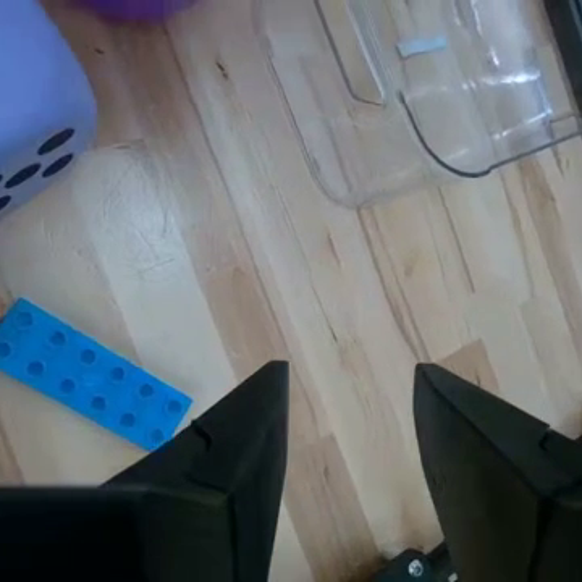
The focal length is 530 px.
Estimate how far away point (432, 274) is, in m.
0.36
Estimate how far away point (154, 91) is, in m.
0.29
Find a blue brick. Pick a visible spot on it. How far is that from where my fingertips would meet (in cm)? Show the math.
Where the fingertips would meet: at (356, 382), depth ≈ 10.9 cm
Blue brick: at (84, 375), depth ≈ 24.9 cm
Forward = object depth − fingertip depth = 24.9 − 10.9 = 14.0 cm
Right of the fingertips ≈ -11.5 cm
Down from the fingertips ≈ 2.1 cm
Distance = √(forward² + right² + down²) = √(14.0² + (-11.5)² + 2.1²) = 18.2 cm
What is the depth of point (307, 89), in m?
0.33
